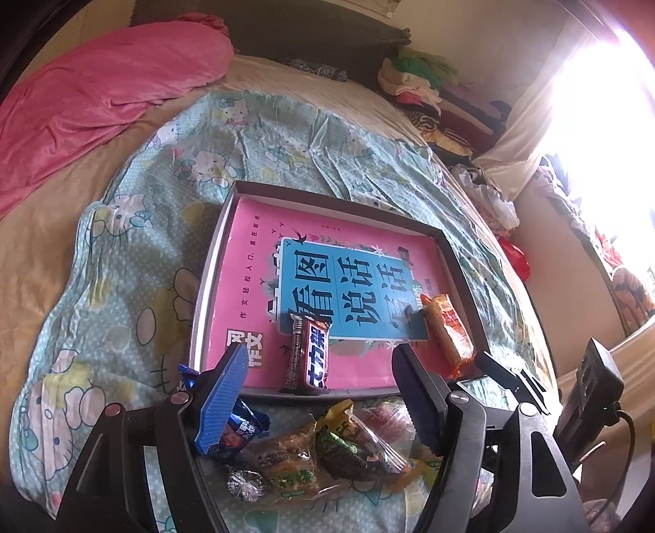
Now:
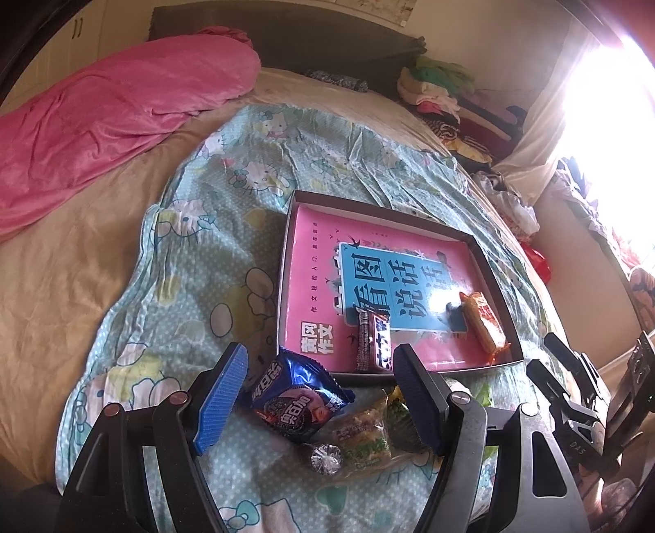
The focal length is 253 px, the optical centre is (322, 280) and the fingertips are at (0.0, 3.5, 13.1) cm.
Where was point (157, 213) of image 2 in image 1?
[93, 212]
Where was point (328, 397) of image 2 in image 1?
[237, 423]
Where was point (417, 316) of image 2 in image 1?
[367, 323]
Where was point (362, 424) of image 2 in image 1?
[286, 451]
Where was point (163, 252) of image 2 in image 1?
[97, 253]
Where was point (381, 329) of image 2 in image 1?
[317, 339]
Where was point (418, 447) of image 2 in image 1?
[358, 475]
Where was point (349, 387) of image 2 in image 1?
[270, 409]
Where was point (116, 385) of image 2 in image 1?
[51, 392]
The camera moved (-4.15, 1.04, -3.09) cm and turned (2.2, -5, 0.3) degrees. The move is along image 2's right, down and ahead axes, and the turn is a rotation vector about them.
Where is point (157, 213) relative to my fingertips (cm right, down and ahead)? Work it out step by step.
Match in image 1: (93, 212)
Lens distortion: too large to triangulate
Depth ≈ 22.9 cm
Right of the camera ≈ -18.3 cm
Down from the camera ≈ -7.4 cm
From the fingertips = (right, down, depth) - fingertips = (-18.3, -7.4, 22.9) - (0.0, 3.5, 13.1) = (-18.3, -10.9, 9.8) cm
Would closing now pinch that exact spot? no
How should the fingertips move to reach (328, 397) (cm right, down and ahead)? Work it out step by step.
Match in image 1: (237, 423)
Lens distortion: too large to triangulate
Depth ≈ 15.4 cm
Right of the camera ≈ 0.4 cm
Down from the camera ≈ 7.6 cm
From the fingertips = (right, down, depth) - fingertips = (0.4, 7.6, 15.4) - (0.0, 3.5, 13.1) = (0.4, 4.1, 2.3) cm
Would closing now pinch that exact spot? no
